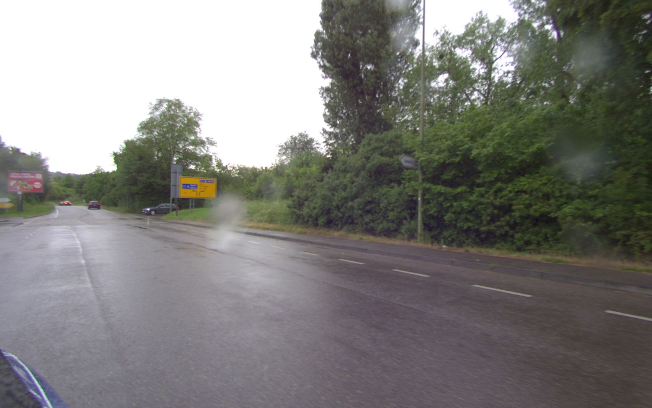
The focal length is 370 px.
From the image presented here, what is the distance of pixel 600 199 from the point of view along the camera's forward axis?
353 inches

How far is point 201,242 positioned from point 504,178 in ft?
35.4

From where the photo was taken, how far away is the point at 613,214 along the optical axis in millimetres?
8078

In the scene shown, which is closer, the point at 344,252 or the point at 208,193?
the point at 344,252

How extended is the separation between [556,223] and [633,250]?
1.75 meters

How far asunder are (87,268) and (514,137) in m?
11.6

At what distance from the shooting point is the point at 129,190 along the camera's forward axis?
5320 cm

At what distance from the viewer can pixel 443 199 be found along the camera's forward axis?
10.9m

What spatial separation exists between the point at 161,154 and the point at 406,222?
50614mm

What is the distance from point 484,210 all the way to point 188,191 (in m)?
31.5

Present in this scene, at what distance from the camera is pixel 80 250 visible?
11.9m

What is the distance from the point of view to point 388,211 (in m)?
14.0

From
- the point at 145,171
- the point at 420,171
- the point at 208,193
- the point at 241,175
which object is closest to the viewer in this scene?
the point at 420,171

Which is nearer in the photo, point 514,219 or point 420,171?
point 514,219

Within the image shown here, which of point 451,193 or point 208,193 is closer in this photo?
point 451,193

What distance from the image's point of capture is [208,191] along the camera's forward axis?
37.5m

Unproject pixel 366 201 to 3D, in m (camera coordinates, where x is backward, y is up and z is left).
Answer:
(-14.71, 0.09, -1.63)

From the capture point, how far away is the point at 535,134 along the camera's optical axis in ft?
36.3

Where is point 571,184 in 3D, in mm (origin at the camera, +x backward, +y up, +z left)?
(-9080, 459, -6062)

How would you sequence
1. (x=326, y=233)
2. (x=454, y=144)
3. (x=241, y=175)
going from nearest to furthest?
(x=454, y=144) → (x=326, y=233) → (x=241, y=175)

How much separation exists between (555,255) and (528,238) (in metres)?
0.95

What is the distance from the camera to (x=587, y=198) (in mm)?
8767

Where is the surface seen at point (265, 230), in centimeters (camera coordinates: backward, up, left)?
(-1972, -137, 319)
